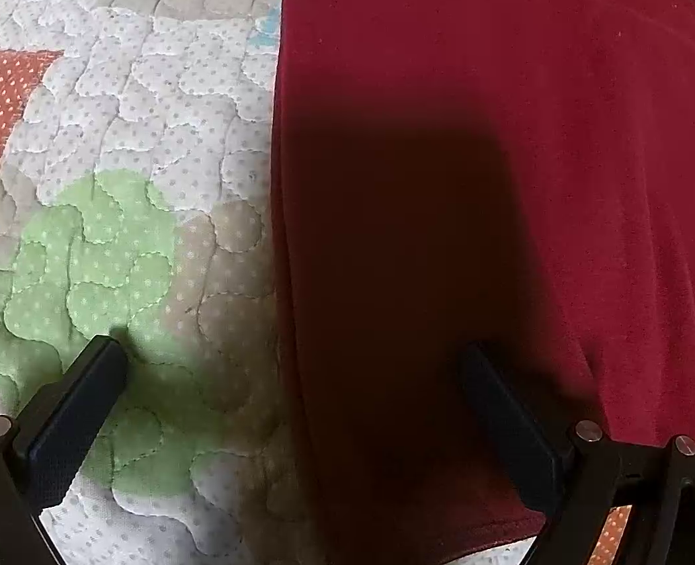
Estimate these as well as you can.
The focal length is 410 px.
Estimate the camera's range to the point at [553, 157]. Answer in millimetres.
132 millimetres
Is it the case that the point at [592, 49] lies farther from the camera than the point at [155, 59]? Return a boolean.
True
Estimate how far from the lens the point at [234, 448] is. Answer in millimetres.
105 millimetres
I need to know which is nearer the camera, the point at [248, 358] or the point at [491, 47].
The point at [248, 358]
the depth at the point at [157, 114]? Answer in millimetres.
120 millimetres
